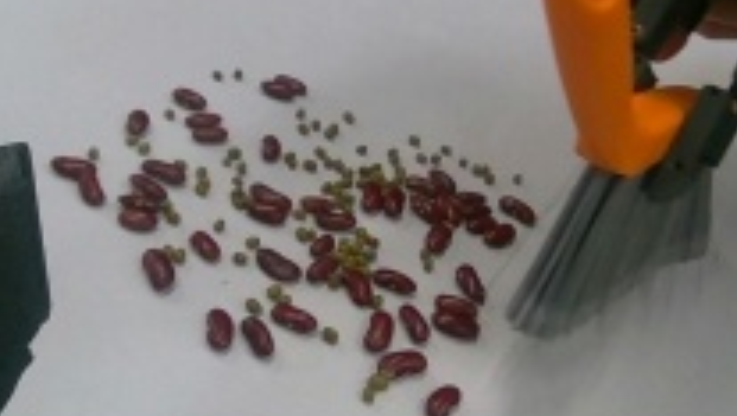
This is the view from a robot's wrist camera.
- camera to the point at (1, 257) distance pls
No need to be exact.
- The point at (1, 257) sits about 0.08 m away.
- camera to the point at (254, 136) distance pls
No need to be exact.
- The point at (254, 136) sits about 0.32 m away.
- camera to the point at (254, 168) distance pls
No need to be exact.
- The point at (254, 168) sits about 0.31 m away.
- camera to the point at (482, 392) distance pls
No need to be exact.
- The point at (482, 392) sits about 0.25 m away.
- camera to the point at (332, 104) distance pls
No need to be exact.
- The point at (332, 104) sits about 0.36 m away.
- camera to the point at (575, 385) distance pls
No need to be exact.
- The point at (575, 385) sits about 0.26 m away.
